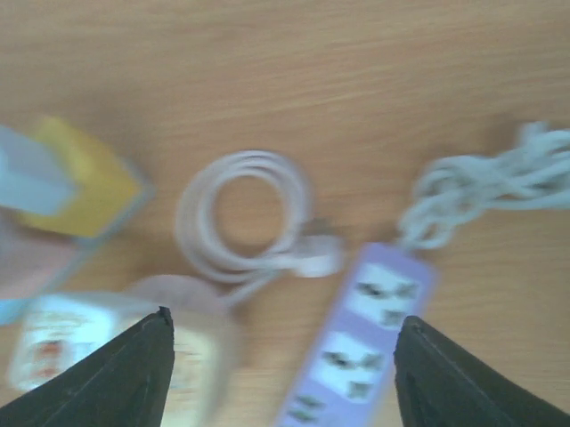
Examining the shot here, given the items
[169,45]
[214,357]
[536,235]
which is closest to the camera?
[214,357]

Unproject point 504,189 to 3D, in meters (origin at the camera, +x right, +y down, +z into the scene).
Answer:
(0.142, -0.013, 0.221)

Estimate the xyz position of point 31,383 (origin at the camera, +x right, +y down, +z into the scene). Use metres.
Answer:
(-0.144, 0.099, 0.198)

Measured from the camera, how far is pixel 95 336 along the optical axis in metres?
0.197

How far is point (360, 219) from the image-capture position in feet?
0.880

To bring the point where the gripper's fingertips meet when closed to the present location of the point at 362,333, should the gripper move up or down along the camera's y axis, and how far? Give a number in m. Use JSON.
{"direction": "down", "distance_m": 0.044}

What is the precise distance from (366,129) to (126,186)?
7.55 inches

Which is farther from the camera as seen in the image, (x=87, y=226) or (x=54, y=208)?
(x=87, y=226)

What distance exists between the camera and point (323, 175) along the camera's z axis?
0.281 m

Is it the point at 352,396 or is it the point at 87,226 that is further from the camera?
the point at 87,226

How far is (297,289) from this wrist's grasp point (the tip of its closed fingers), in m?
0.173

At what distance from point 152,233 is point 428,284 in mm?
222

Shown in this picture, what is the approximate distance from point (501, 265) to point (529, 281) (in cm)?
1.9

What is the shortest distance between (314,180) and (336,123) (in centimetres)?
5.1

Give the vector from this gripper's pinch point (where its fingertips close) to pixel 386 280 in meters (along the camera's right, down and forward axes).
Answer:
(0.067, 0.011, 0.130)

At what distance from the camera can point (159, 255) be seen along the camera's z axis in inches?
11.64

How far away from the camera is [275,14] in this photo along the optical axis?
323 millimetres

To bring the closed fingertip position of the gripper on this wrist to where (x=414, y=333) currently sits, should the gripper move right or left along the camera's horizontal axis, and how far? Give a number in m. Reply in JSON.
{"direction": "right", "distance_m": 0.031}

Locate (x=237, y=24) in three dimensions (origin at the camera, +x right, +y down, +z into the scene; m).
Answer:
(-0.043, -0.177, 0.330)

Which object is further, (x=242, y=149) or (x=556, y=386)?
(x=242, y=149)

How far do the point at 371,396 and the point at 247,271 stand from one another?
0.398ft

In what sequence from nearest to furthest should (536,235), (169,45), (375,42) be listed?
1. (536,235)
2. (375,42)
3. (169,45)

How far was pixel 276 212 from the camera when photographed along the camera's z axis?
0.283 m

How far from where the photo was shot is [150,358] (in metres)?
0.081

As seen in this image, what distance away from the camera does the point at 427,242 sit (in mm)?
242

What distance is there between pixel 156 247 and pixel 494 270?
0.262 meters

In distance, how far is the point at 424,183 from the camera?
25.1 centimetres
